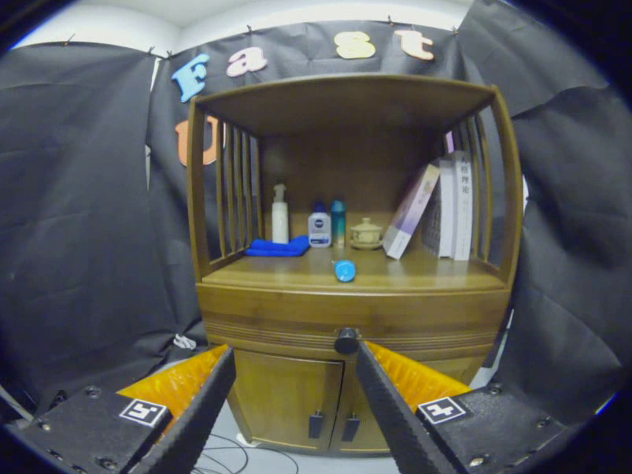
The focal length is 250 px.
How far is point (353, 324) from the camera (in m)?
0.373
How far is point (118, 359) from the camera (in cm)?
94.4
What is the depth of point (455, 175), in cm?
45.0
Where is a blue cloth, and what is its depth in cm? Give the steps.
Position in the image: (263, 247)
Opposite edges: (245, 250), (309, 244)
Apparent size = sqrt((309 - 245)^2 + (250 - 244)^2) = 64 px
Physical size ≈ 16.0 cm
Distance = focal length * physical size / apparent size = 250 * 16.0 / 64 = 62.5 cm
